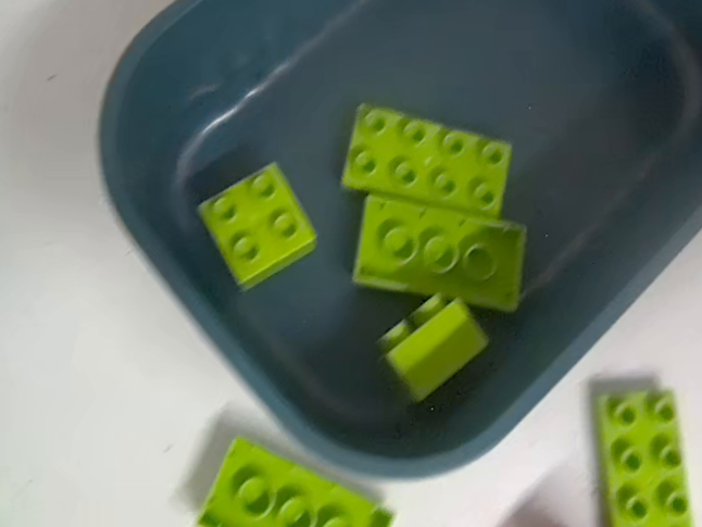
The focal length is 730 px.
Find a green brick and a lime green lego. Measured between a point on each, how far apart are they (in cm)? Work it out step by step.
Green brick: pixel (288, 513), depth ≈ 26.3 cm
Lime green lego: pixel (440, 337), depth ≈ 25.6 cm
Gap across the image ≈ 8.1 cm
Depth gap = 26.3 - 25.6 = 0.7 cm
Distance = sqrt(gap across the image^2 + depth gap^2) = sqrt(8.1^2 + 0.7^2) = 8.1 cm
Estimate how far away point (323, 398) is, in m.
0.27
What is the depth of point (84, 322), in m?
0.28
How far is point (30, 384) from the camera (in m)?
0.27
